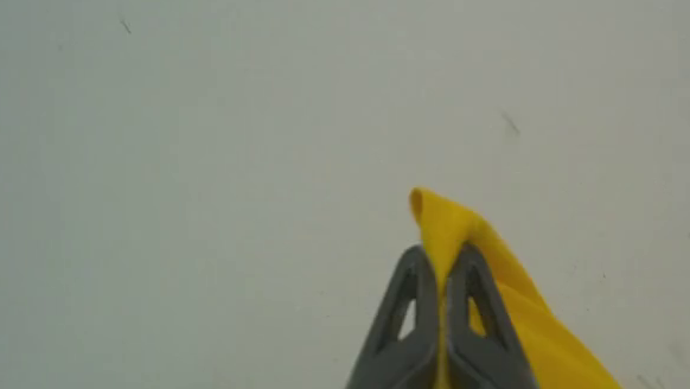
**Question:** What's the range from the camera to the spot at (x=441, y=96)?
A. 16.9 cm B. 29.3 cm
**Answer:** B. 29.3 cm

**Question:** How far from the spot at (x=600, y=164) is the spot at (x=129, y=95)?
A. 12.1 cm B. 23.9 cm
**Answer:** B. 23.9 cm

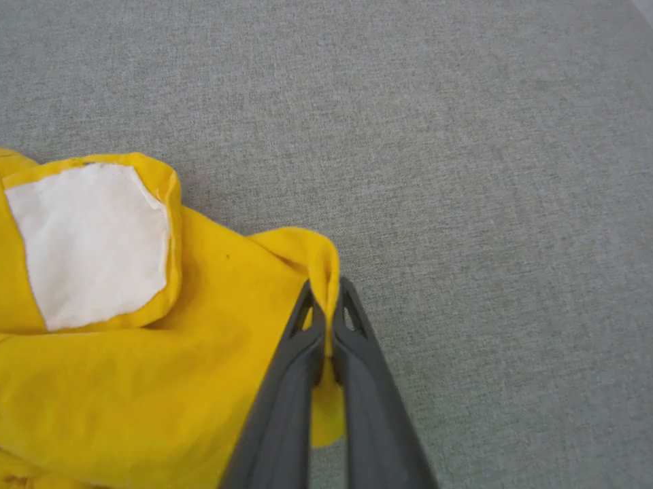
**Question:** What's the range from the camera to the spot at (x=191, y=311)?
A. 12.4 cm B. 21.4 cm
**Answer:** A. 12.4 cm

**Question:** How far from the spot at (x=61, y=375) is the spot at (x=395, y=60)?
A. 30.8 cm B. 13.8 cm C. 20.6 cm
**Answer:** C. 20.6 cm

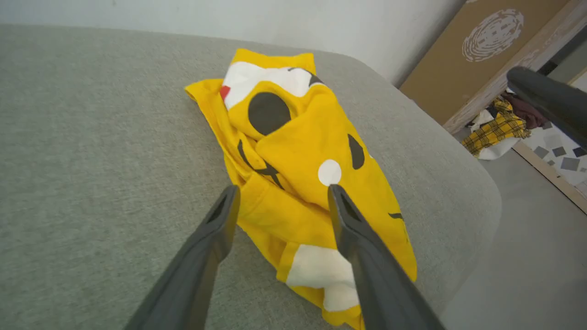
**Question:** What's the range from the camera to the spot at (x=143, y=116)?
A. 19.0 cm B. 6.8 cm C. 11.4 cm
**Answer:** A. 19.0 cm

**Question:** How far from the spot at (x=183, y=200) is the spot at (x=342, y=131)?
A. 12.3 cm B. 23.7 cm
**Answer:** A. 12.3 cm

